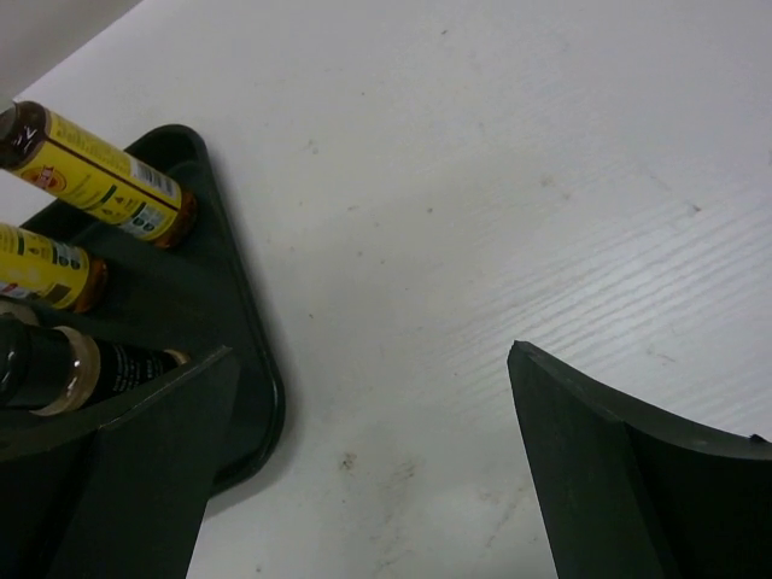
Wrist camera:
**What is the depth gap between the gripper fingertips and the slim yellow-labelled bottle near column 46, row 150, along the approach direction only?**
Approximately 4.7 in.

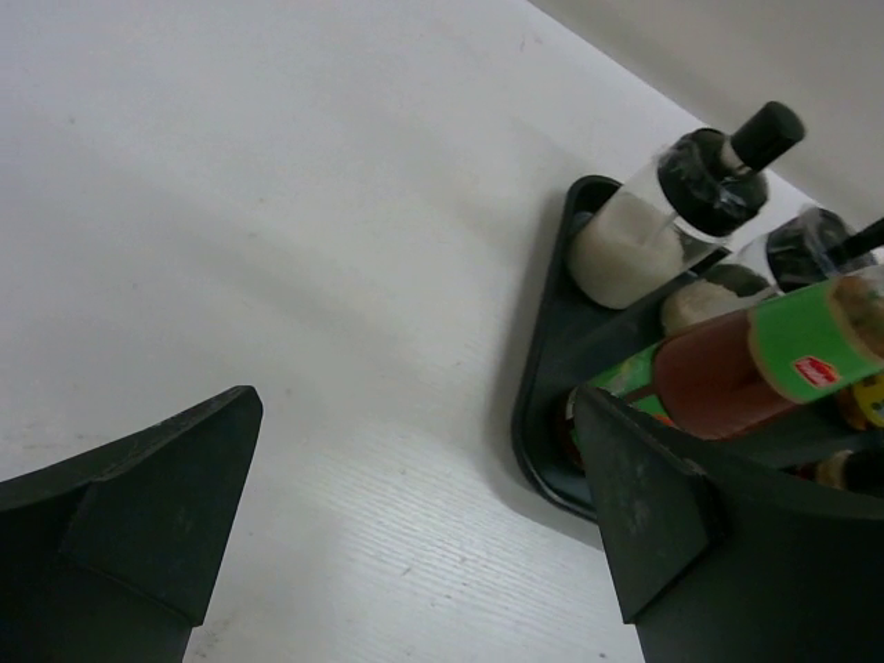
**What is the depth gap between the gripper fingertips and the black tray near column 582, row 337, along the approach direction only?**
Approximately 5.4 in.

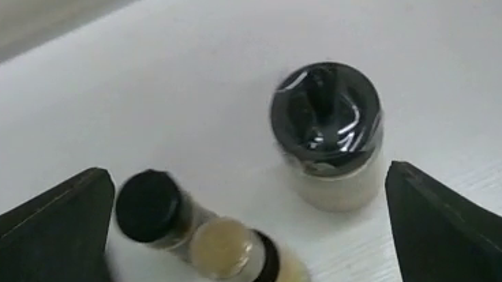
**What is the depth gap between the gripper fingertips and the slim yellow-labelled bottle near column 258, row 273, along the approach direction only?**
Approximately 0.8 in.

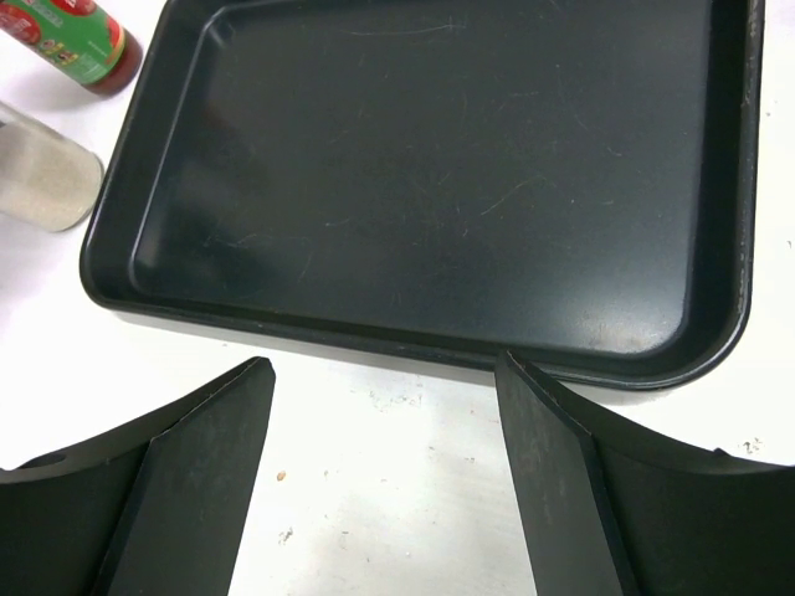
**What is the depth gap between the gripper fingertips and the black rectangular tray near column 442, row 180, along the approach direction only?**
Approximately 4.9 in.

